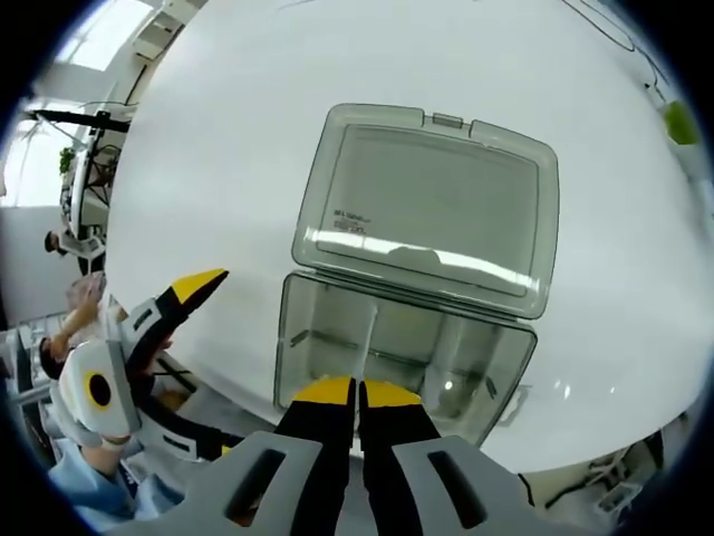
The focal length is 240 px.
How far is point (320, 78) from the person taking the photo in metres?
0.167

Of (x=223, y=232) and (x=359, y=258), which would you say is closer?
(x=359, y=258)

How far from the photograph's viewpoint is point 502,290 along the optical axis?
0.407 ft

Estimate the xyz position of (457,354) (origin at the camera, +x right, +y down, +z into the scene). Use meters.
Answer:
(0.076, 0.062, 0.162)

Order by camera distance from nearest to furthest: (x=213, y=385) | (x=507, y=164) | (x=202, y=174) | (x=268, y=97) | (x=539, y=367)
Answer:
1. (x=507, y=164)
2. (x=539, y=367)
3. (x=268, y=97)
4. (x=202, y=174)
5. (x=213, y=385)

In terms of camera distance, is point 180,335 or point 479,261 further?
point 180,335

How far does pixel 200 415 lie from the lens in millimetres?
208

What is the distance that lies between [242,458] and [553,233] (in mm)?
181

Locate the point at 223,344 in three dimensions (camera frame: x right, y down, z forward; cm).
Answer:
(-14.9, 7.9, 22.3)

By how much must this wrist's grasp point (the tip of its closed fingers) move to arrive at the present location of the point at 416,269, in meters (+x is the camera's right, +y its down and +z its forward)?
(0.031, -0.064, 0.012)

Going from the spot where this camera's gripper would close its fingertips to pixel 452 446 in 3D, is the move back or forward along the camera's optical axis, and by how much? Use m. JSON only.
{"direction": "back", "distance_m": 0.072}

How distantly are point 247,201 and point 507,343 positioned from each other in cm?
24.2

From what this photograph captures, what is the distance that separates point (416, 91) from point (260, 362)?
0.288m

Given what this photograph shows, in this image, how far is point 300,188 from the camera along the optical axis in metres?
0.182

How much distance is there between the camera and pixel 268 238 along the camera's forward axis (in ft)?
0.635

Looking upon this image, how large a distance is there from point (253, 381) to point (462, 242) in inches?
9.33

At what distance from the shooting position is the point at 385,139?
0.447ft

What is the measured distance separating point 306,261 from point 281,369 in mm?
79

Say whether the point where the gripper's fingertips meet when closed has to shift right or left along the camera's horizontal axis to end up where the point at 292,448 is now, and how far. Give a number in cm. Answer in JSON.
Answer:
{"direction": "left", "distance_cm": 2.2}

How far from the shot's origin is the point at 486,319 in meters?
0.113

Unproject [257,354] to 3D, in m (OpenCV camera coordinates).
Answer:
(-0.101, 0.081, 0.211)

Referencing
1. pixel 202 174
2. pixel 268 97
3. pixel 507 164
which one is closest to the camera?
pixel 507 164

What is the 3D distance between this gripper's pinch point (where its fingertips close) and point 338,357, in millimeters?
65

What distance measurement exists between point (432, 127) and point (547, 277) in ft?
0.389

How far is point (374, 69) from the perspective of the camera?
154mm

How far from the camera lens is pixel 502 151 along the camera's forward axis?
11.8cm

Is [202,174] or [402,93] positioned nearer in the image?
[402,93]
